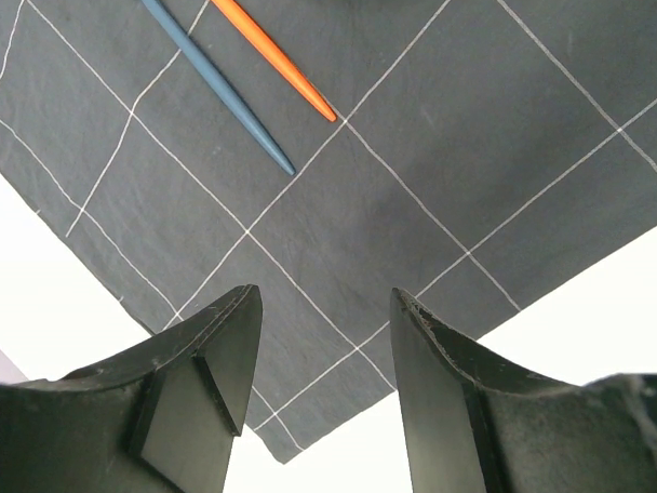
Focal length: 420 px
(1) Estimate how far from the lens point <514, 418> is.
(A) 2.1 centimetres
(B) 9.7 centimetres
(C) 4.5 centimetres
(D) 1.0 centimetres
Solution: C
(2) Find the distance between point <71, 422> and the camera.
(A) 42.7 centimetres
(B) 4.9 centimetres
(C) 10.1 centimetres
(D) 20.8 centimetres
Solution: B
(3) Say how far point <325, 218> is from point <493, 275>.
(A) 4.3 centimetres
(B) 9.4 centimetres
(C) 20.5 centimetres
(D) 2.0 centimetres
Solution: B
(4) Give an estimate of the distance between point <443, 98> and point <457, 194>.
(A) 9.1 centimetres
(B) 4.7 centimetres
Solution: B
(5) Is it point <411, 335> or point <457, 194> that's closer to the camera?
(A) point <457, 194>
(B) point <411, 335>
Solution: B
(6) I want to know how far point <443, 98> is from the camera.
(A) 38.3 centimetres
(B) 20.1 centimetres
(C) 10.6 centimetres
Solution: B
